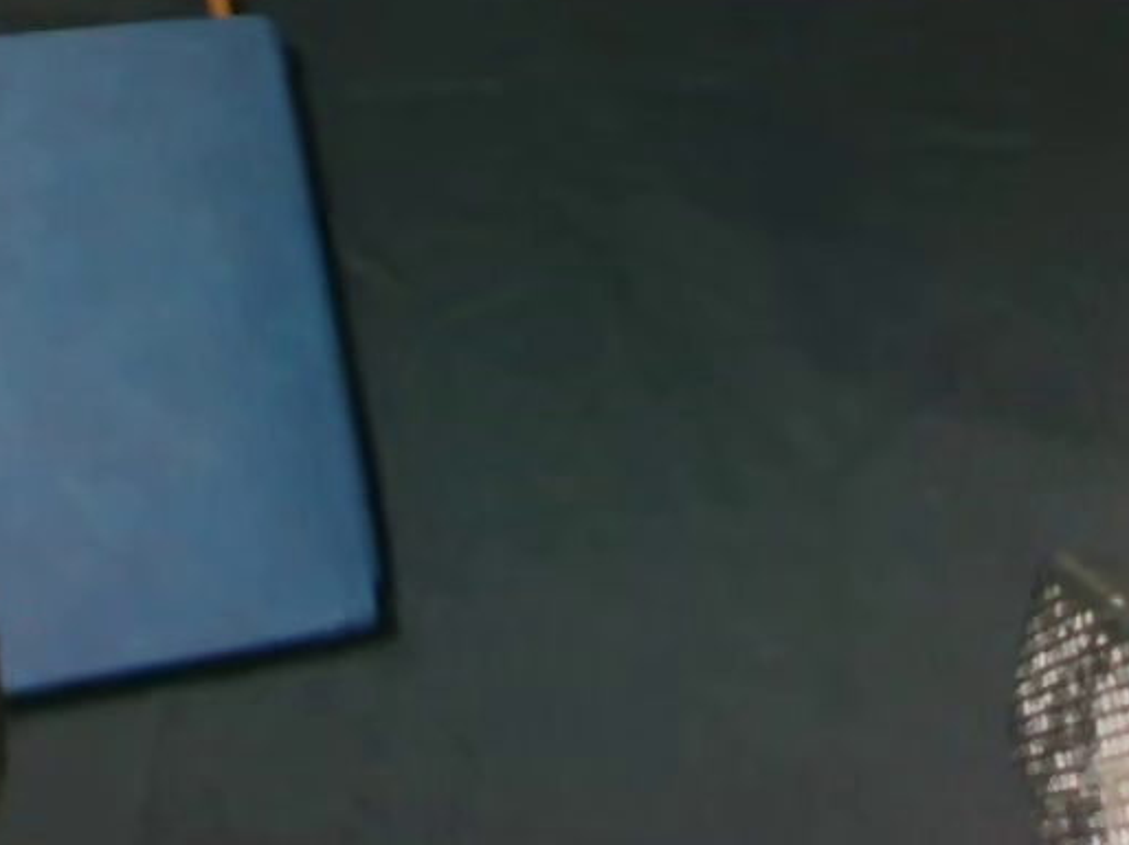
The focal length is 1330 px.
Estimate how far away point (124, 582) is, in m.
0.393
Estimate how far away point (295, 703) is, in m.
0.403
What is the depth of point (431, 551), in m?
0.426
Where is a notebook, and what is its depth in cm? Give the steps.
Location: (75, 343)
Endpoints: (40, 31), (113, 686)
Apparent size = sqrt((113 - 40)^2 + (686 - 31)^2) = 659 px
Real size ≈ 21.9 cm
Depth = focal length * real size / apparent size = 1330 * 21.9 / 659 = 44.2 cm
